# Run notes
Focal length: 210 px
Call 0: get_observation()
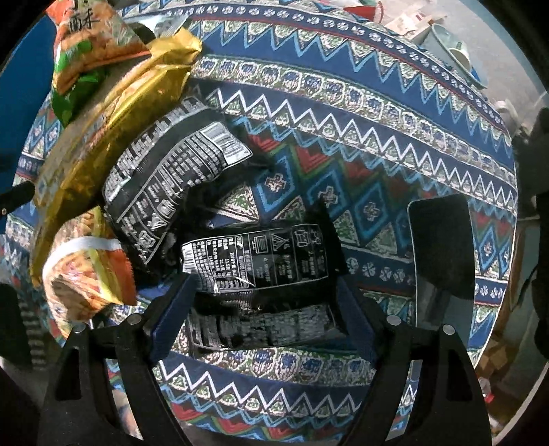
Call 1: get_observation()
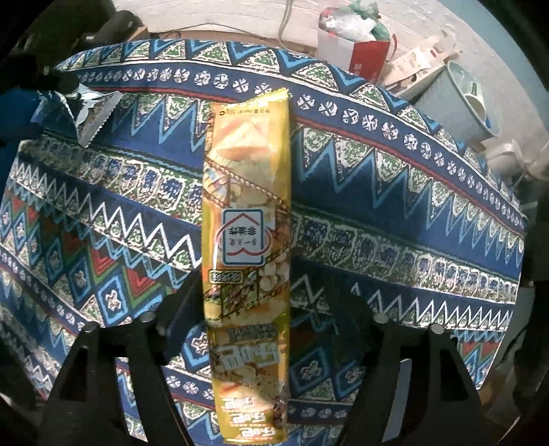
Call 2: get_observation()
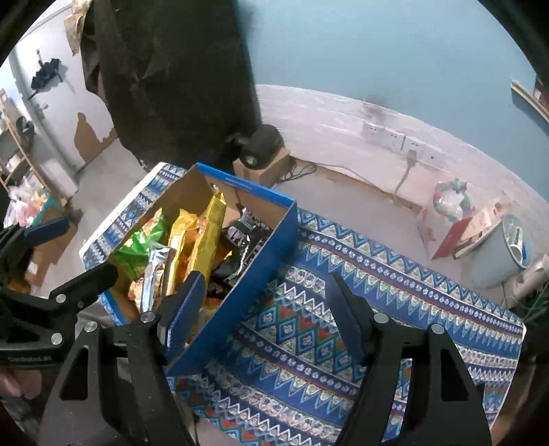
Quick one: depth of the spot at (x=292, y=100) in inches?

30.9

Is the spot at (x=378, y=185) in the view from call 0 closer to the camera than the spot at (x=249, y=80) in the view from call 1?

no

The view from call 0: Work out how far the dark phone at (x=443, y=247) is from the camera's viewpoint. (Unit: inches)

4.8

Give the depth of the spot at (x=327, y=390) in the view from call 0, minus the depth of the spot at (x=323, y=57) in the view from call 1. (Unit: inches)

-10.8

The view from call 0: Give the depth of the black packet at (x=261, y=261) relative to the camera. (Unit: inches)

4.2

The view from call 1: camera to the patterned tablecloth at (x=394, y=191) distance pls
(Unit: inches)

4.5

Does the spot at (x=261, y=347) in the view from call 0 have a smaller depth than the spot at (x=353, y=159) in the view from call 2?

yes

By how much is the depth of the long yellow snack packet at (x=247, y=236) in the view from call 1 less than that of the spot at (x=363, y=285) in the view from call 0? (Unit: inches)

1.6

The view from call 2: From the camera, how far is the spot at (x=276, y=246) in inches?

12.0

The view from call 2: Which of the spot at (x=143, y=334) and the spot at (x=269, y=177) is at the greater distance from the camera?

spot at (x=269, y=177)

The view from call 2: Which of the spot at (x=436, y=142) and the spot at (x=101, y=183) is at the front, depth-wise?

spot at (x=436, y=142)

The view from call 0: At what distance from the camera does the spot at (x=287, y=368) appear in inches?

4.7

